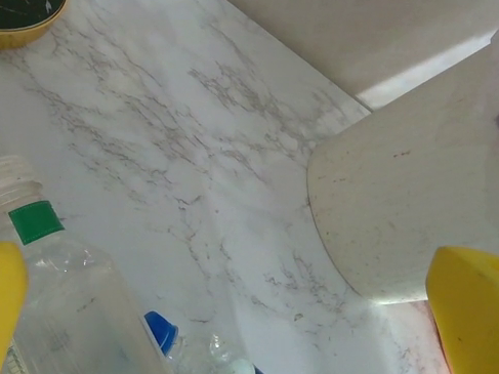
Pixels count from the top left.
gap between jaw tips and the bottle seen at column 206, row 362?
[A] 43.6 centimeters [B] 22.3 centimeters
B
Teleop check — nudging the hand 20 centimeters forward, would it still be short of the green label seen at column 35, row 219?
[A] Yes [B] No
B
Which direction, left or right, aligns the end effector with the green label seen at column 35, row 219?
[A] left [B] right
A
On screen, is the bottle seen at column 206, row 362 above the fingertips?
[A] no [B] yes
A
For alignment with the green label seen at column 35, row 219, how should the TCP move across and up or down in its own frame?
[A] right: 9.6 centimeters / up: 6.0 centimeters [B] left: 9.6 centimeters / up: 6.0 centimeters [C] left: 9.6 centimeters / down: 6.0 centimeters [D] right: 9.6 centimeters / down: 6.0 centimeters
C
